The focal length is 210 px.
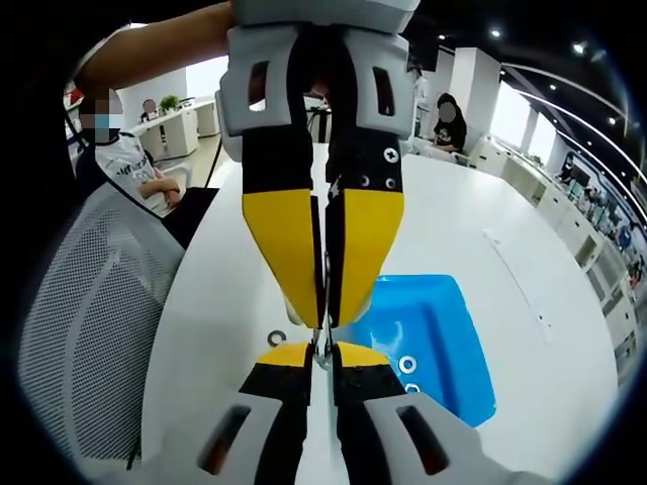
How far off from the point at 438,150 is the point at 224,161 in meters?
2.45

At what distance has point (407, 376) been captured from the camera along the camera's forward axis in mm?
179

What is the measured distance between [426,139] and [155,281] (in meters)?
2.54

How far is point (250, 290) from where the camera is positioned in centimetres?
24.3

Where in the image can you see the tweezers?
[324,344]

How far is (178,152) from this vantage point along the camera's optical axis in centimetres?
245.8

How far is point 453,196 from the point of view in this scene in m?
0.49

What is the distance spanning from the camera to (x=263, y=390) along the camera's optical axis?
0.06 meters

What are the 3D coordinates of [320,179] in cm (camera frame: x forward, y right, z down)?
(46.4, -1.2, -15.2)

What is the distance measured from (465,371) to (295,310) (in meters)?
0.20

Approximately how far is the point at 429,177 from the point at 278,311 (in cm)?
55.8

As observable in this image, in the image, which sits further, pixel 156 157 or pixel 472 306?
pixel 156 157

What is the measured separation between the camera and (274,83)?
0.06 metres

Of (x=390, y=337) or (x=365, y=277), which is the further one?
(x=390, y=337)

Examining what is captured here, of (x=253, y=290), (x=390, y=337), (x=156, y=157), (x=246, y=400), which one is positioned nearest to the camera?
(x=246, y=400)

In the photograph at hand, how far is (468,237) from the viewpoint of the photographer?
0.36 m

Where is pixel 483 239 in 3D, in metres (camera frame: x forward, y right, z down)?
(0.364, 0.333, -0.015)

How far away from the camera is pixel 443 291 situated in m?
0.22

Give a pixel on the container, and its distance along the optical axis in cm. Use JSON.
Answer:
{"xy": [406, 364], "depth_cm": 18.9}
